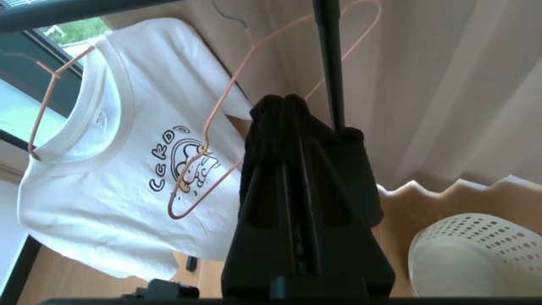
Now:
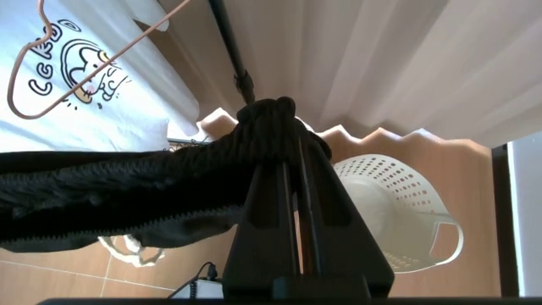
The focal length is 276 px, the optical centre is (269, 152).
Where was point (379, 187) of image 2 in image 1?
[476, 248]
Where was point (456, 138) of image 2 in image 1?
out of view
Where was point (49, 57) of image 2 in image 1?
[164, 157]
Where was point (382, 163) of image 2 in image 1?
[478, 222]
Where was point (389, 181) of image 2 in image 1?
[489, 241]
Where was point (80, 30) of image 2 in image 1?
[188, 132]
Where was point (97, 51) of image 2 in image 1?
[197, 145]
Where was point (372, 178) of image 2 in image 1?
[465, 238]
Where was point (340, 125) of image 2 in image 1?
[413, 180]
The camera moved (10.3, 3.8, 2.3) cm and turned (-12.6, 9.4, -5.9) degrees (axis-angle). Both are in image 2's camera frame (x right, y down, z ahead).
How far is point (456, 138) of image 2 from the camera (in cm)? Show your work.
Same point in image 1: out of view, so can't triangulate
Depth ≈ 128.0 cm
